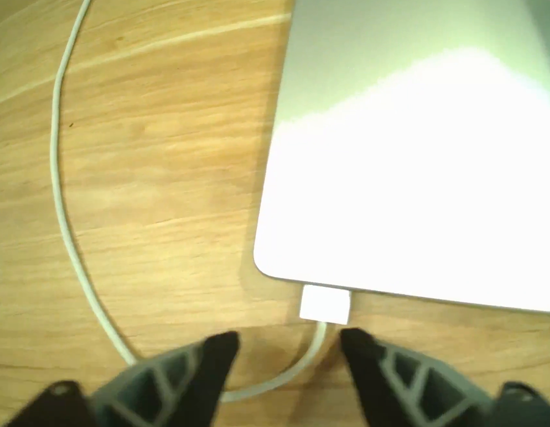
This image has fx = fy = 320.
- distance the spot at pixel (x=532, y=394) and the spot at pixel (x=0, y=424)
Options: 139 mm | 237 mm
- 237 mm
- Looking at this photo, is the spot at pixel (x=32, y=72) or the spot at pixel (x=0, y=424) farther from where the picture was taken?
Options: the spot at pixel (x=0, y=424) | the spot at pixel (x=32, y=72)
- the spot at pixel (x=32, y=72)
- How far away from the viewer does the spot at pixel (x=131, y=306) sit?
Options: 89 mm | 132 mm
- 132 mm
